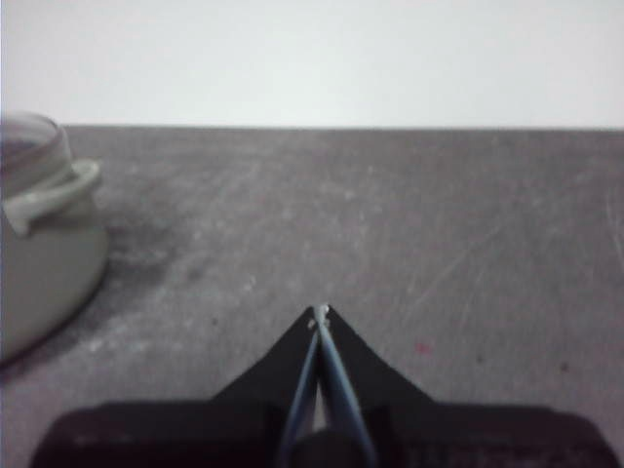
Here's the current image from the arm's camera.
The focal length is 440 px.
Operator: Tell me the distance from the camera to the pot @ (44, 245). Roughly is fine.
Robot: 300 mm.
Operator: Less than 2000 mm between the lens and the surface at (547, 22)? Answer yes or no.
Robot: Yes.
Operator: What's the camera depth reading for the surface at (24, 406)? Roughly is fine.
Robot: 285 mm.
Operator: Check whether the distance from the camera to the surface at (548, 370) exceeds 150 mm. Answer yes or no.
Robot: Yes.
Operator: Please determine how far apart the surface at (548, 370) and the pot @ (44, 245) are. Roughly is fine.
Robot: 344 mm.
Operator: So how far away from us is the surface at (514, 248) in this picture? Roughly is fine.
Robot: 410 mm.
Operator: How far is the surface at (344, 324) from me, looking through this camera? Roughly is fine.
Robot: 120 mm.
